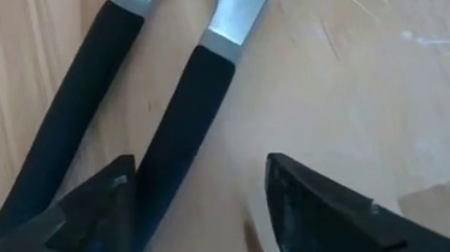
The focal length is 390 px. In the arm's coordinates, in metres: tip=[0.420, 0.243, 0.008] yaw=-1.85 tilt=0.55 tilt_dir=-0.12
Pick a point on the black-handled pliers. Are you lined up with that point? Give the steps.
Black-handled pliers: at (194, 105)
Going straight down, the gripper lands at: (205, 173)
Offset right in the image ≈ -0.003 m
Offset up in the image ≈ 0.019 m
Image right, in the arm's axes = (cos(yaw), sin(yaw)) = (cos(-1.85), sin(-1.85)) = (-0.276, -0.961)
Image up, in the arm's axes = (-sin(yaw), cos(yaw)) = (0.961, -0.276)
Move = offset right * image right + offset up * image up = -0.003 * (-0.276, -0.961) + 0.019 * (0.961, -0.276) = (0.019, -0.002) m
New position = tip + move = (0.420, 0.243) + (0.019, -0.002) = (0.439, 0.241) m
Length of the move = sqrt(0.019^2 + (-0.002)^2) = 0.019 m
Lined up (within 0.02 m)? 0.019 < 0.02, so yes
